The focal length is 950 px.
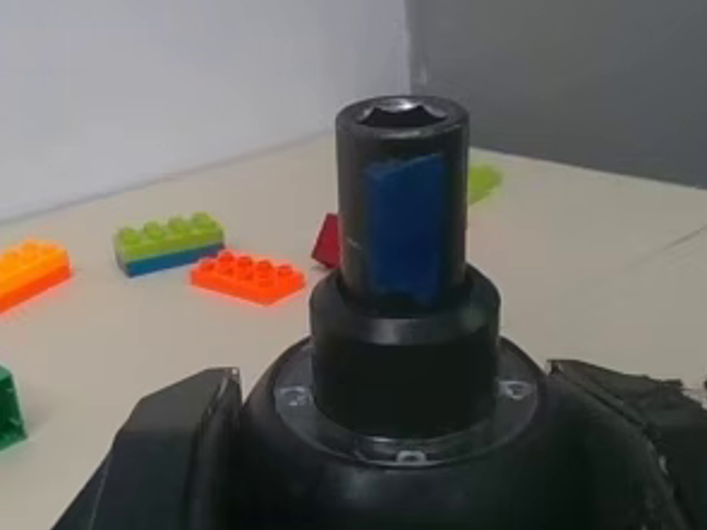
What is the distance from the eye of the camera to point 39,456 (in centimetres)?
36.2

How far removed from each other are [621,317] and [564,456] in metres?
0.39

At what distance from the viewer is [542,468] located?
0.08 metres

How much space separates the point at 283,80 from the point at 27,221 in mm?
255

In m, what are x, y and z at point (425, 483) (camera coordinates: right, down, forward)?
(0.006, 0.018, 0.076)

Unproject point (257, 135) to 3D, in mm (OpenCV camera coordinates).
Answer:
(-81, -107, 795)

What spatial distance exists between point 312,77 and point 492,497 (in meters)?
0.77

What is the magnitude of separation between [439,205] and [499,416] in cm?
2.0

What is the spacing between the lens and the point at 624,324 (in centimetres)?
44.6

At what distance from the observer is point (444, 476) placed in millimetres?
77

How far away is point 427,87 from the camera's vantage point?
88.1 centimetres

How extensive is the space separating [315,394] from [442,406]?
0.46 inches

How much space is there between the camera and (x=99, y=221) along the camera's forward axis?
64.8 cm

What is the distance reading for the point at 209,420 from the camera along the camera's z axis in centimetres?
8.2

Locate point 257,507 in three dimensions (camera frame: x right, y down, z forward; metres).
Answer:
(-0.008, 0.021, 0.081)

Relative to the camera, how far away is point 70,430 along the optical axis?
38.0 centimetres

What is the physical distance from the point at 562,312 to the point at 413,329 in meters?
0.40

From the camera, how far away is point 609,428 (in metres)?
0.08
